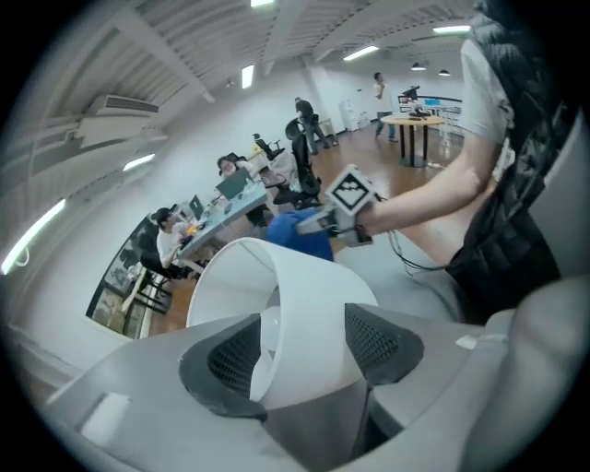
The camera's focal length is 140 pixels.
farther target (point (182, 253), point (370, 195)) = point (182, 253)
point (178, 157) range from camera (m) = 3.01
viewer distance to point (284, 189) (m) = 1.53
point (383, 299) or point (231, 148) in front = point (383, 299)
